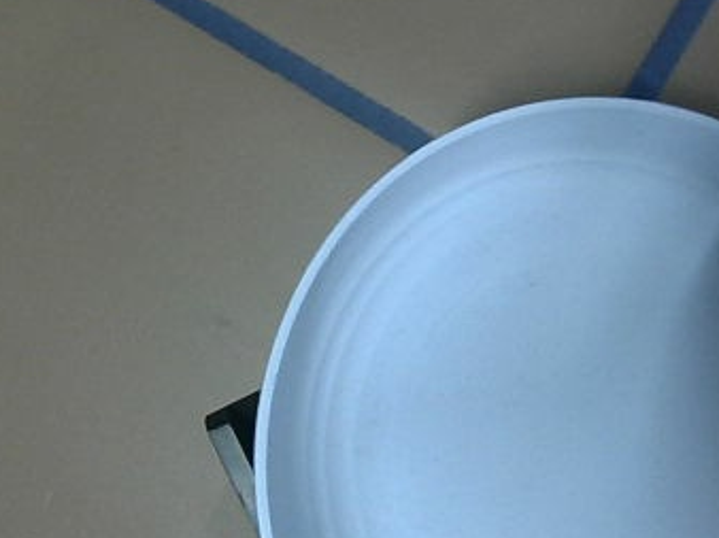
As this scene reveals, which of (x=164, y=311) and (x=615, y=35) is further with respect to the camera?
(x=164, y=311)

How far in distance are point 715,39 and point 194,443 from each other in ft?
0.74

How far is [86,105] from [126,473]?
0.13m

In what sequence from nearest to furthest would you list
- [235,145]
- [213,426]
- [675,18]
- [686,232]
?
[213,426] < [686,232] < [675,18] < [235,145]

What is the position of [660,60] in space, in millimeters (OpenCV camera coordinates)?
(98, -68, 317)

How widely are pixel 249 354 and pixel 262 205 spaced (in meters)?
0.05

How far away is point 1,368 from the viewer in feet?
1.21

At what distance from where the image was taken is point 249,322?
348 millimetres

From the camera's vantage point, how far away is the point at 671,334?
0.969 ft

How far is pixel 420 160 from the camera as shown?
0.26 metres

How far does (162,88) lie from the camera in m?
0.35

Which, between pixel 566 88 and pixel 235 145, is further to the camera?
pixel 235 145

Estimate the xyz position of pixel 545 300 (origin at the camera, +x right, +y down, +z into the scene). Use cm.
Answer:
(5.6, 1.0, 29.6)

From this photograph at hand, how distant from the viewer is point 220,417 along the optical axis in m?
0.27

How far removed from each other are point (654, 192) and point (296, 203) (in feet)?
0.40

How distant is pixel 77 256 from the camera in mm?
360

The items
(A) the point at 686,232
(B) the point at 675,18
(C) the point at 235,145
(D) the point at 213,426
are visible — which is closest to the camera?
(D) the point at 213,426

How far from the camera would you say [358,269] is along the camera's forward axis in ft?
0.90

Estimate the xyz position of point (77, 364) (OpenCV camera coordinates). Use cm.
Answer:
(-10.1, 3.4, 36.2)

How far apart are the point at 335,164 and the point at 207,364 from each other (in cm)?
8.4

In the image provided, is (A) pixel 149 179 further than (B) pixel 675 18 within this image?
Yes

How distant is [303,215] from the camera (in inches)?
13.52

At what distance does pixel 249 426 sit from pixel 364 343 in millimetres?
40
